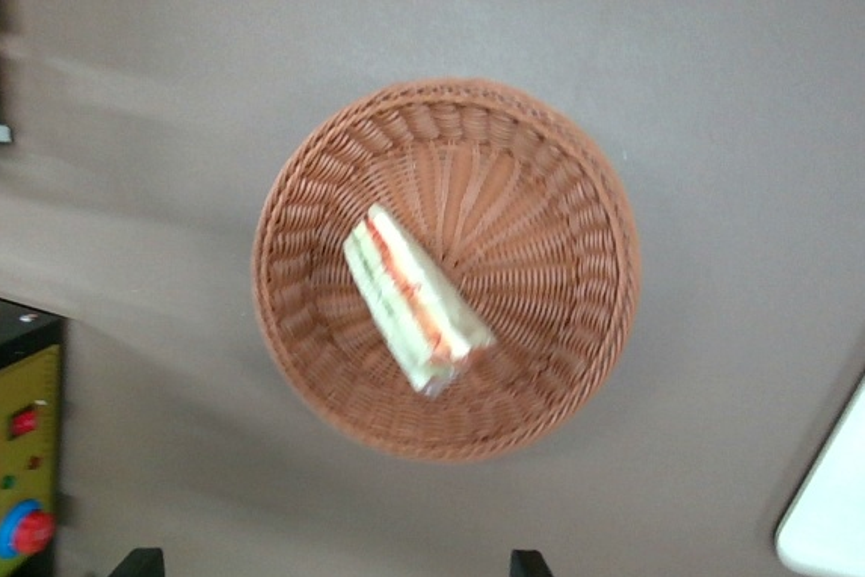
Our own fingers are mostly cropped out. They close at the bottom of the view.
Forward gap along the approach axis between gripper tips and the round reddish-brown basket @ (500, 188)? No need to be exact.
32 centimetres
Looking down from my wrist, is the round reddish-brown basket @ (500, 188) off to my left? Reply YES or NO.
NO
